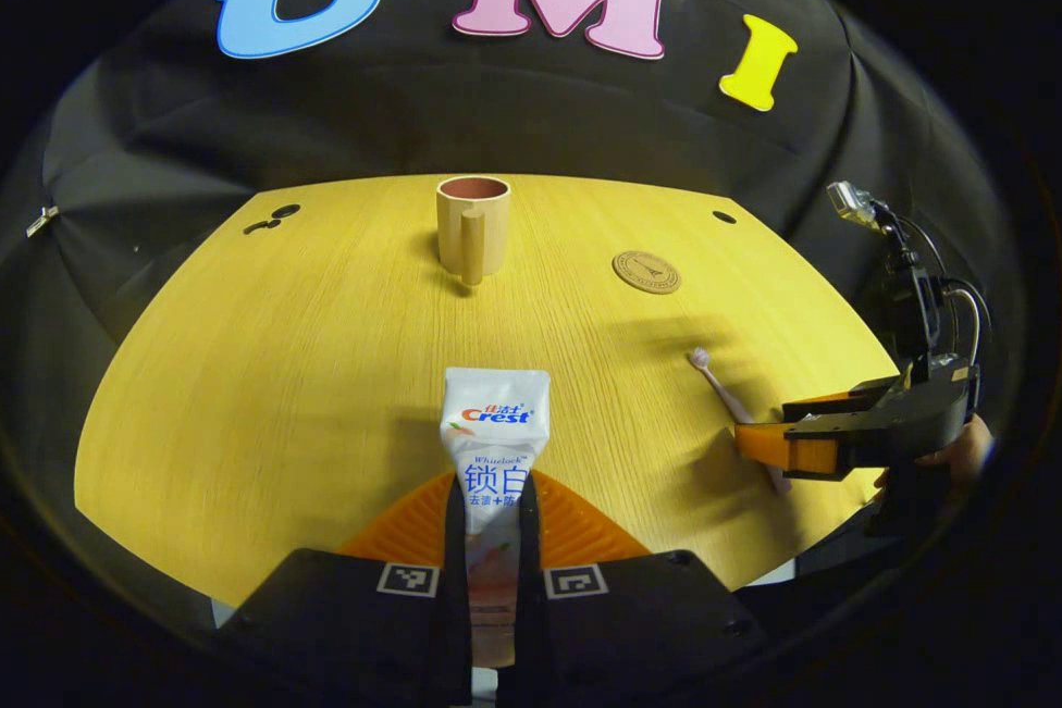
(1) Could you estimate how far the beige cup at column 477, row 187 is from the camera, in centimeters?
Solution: 35.9 centimeters
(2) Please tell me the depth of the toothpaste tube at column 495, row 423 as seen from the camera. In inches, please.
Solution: 5.3 inches
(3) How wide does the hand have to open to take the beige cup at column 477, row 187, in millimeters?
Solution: 71 millimeters
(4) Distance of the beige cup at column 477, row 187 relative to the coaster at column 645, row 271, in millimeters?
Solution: 237 millimeters
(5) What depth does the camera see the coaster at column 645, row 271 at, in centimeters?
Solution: 40.9 centimeters
